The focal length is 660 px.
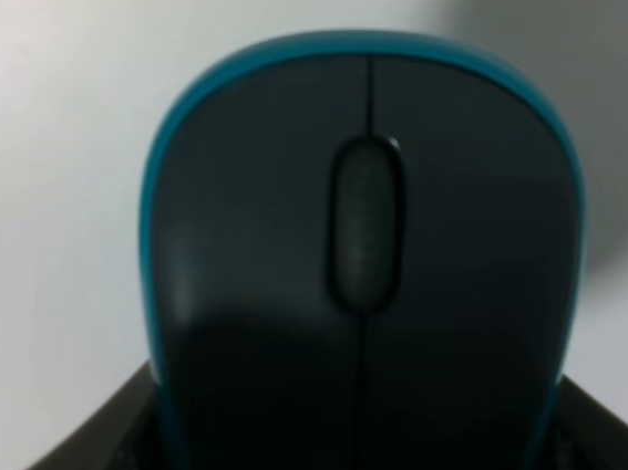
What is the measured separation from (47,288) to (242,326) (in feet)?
0.446

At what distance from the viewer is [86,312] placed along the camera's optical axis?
0.207 meters

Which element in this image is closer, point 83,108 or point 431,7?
point 431,7

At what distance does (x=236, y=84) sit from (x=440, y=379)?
0.047m

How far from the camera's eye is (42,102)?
17.4 centimetres

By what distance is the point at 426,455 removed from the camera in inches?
3.57

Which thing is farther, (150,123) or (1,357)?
(1,357)

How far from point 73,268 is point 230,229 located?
0.419 ft

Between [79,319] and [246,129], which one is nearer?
[246,129]

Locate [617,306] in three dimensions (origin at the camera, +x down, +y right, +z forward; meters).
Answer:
(0.020, 0.084, 0.187)

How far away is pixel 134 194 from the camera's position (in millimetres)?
185

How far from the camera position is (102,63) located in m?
0.167

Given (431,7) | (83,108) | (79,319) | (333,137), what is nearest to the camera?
(333,137)

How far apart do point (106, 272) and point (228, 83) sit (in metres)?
0.128

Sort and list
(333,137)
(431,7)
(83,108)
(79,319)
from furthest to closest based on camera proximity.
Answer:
(79,319) → (83,108) → (431,7) → (333,137)

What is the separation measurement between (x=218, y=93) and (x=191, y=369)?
1.45 inches

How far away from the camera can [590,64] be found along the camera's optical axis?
0.156 meters

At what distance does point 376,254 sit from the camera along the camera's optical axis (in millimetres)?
87

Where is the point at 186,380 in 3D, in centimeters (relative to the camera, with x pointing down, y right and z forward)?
(2.0, -1.7, 9.0)

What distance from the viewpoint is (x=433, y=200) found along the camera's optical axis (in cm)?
8.7

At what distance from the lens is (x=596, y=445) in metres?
0.086

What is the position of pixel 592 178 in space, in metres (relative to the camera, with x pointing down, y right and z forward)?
(-0.014, 0.070, 0.169)
